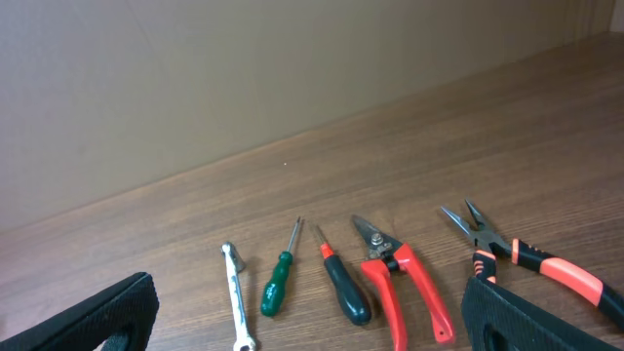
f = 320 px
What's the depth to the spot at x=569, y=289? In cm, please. 23.5
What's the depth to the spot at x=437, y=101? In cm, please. 55.0
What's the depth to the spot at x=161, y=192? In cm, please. 61.1
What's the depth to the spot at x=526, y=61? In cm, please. 56.3
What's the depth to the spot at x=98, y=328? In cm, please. 7.0
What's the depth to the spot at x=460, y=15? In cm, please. 52.9
